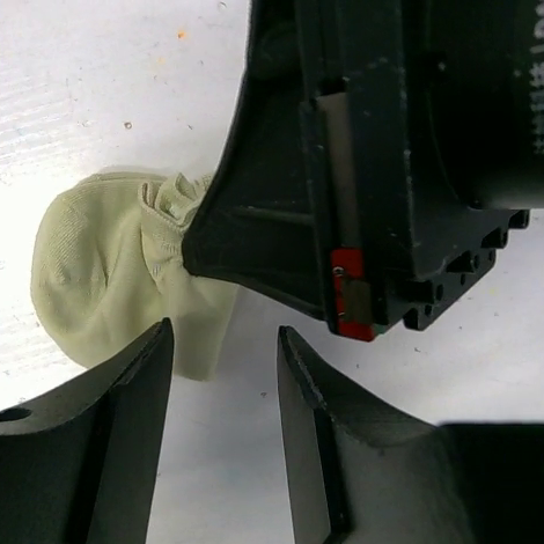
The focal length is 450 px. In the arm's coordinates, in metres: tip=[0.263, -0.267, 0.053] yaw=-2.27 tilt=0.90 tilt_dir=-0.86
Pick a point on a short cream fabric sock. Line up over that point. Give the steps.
Short cream fabric sock: at (109, 277)
Spot straight below the gripper: (213, 326)
Gap right in the image ≈ -0.040 m
Gap up in the image ≈ 0.018 m
Image right, in the arm's axes = (cos(yaw), sin(yaw)) = (cos(-2.27), sin(-2.27)) = (-0.644, -0.765)
Image up, in the arm's axes = (-sin(yaw), cos(yaw)) = (0.765, -0.644)
Move = gap right × image right + gap up × image up = -0.040 × (-0.644, -0.765) + 0.018 × (0.765, -0.644) = (0.040, 0.019) m
Goal = tip + move = (0.263, -0.267) + (0.040, 0.019) = (0.303, -0.248) m
Distance to move = √(0.040² + 0.019²) = 0.044 m
Lined up before the move (within 0.02 m)? 0.044 ≥ 0.02, so no
